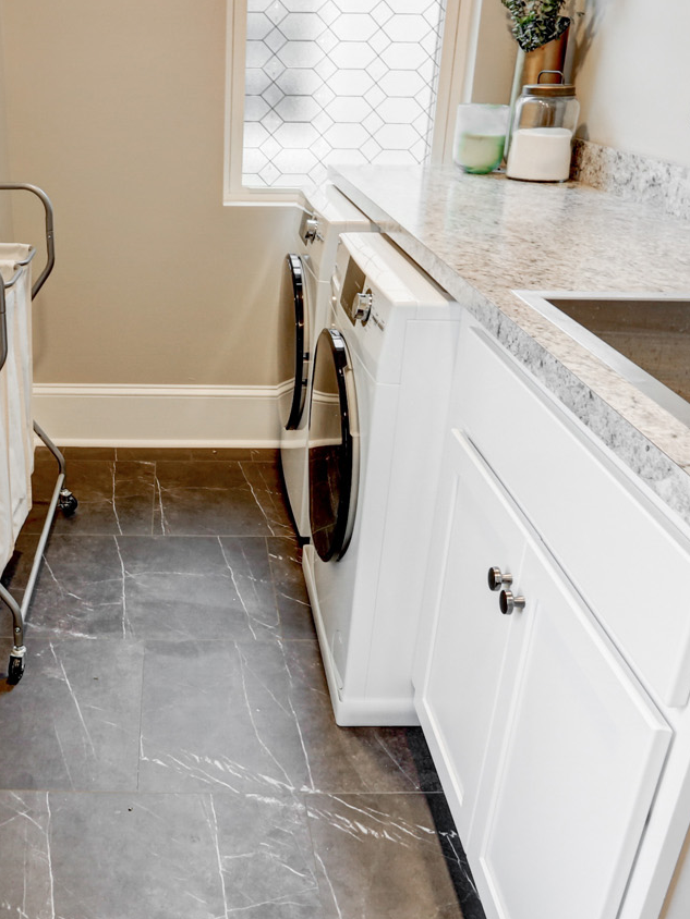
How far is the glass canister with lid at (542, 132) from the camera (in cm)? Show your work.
Edges: (550, 71), (538, 181)
True size ~ 30.5 cm
Apparent size = sqrt((550 - 538)**2 + (181 - 71)**2) = 111 px
Focal length ~ 890 px
Depth = focal length * true size / apparent size = 890 * 30.5 / 111 = 244.5 cm
